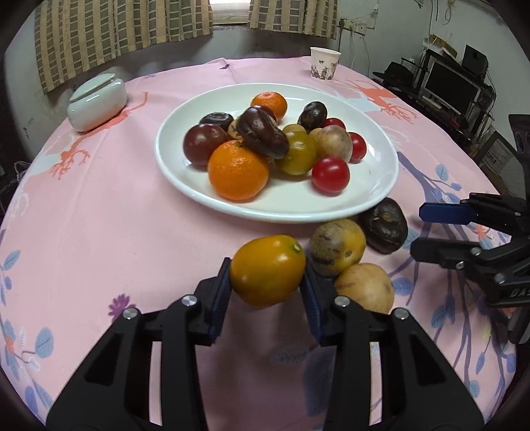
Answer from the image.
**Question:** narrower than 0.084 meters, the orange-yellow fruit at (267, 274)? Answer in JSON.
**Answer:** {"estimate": true}

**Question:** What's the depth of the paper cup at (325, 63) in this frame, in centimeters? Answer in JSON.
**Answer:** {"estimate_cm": 35.5}

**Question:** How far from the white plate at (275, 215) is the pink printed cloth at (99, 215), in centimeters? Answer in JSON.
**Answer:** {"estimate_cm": 16.7}

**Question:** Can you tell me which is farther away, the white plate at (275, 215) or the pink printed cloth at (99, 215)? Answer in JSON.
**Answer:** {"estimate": "pink printed cloth"}

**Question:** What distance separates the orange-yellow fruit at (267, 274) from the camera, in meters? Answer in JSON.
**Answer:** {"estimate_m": 0.091}

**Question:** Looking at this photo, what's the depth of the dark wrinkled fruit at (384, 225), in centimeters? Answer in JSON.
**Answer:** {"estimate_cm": 13.7}

